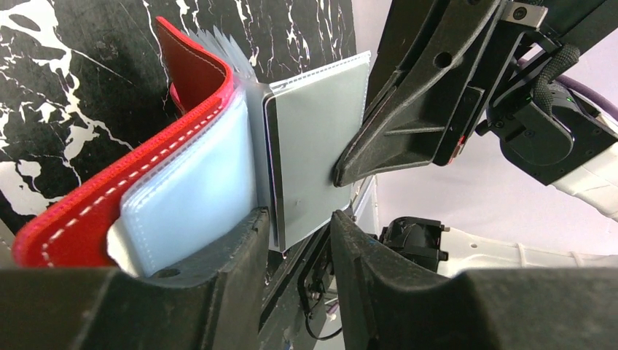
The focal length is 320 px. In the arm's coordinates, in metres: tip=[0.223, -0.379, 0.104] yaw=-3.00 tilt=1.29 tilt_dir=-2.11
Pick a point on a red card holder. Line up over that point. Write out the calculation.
Red card holder: pixel (60, 238)
Where the gripper would land: (295, 215)
Gap right in the picture ~ -0.096 m
Gap up in the picture ~ 0.008 m (measured parallel to the ground, though from here the point appears below the landing spot)
Picture right, in the arm's axes = (cos(yaw), sin(yaw)) = (cos(-3.00), sin(-3.00)) = (-0.990, -0.141)
Picture up, in the arm's axes = (-sin(yaw), cos(yaw)) = (0.141, -0.990)
Move = gap right * picture right + gap up * picture up = -0.096 * (-0.990, -0.141) + 0.008 * (0.141, -0.990) = (0.096, 0.006) m
New position = tip + move = (0.223, -0.379) + (0.096, 0.006) = (0.319, -0.373) m
Length of the move = sqrt(0.096**2 + 0.006**2) = 0.096 m
Lined up to begin with (within 0.02 m)? 0.096 >= 0.02, so no
